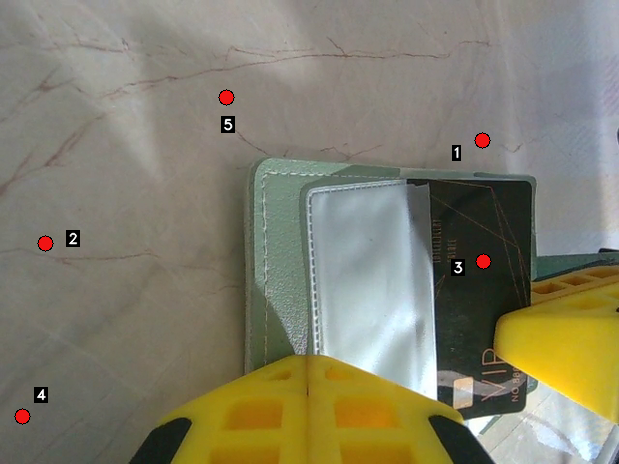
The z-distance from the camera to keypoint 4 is 2.4 inches.
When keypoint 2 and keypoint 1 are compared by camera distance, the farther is keypoint 1.
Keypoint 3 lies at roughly 5.1 inches from the camera.
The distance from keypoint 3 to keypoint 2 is 4.9 inches.
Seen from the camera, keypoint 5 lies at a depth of 3.3 inches.
